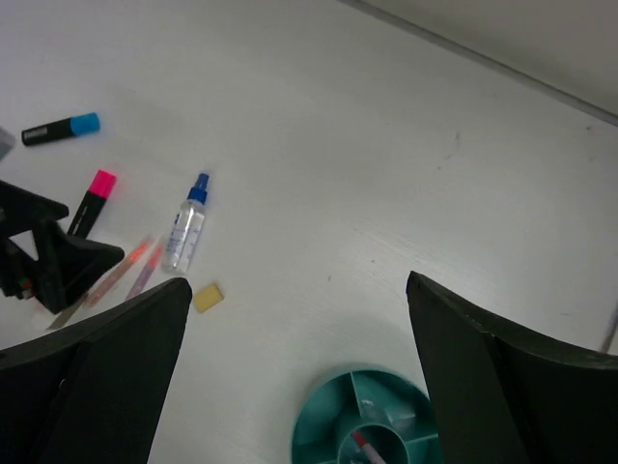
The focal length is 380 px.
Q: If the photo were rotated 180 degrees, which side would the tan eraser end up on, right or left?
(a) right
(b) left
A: a
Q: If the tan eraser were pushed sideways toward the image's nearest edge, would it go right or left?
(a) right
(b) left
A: b
